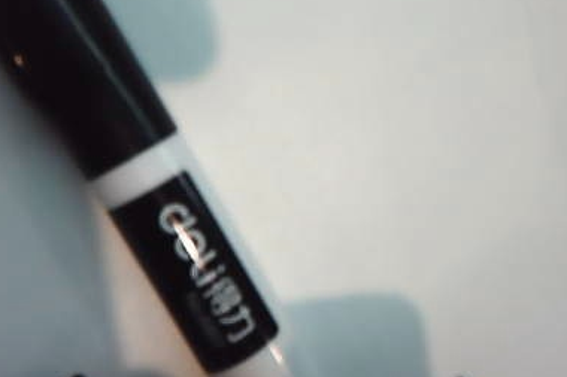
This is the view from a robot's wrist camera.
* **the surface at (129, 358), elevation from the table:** 0.00 m
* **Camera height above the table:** 0.11 m
